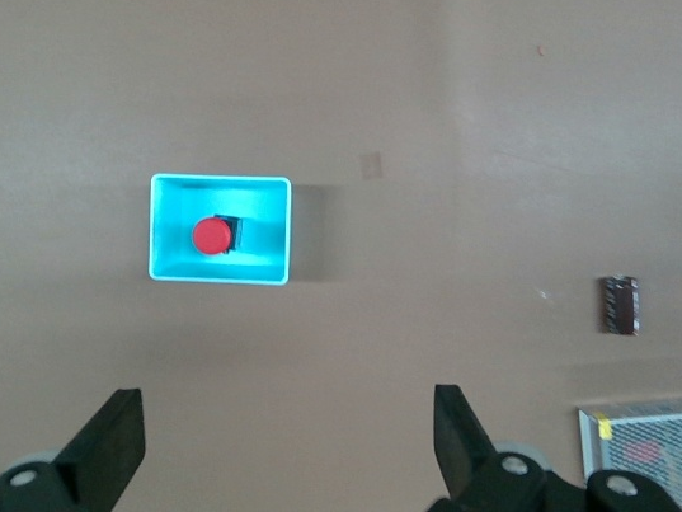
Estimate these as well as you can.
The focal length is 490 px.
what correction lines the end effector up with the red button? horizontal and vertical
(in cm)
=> 10.0 centimeters left and 1.3 centimeters up, roughly.
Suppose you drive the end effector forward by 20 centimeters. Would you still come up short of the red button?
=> Yes
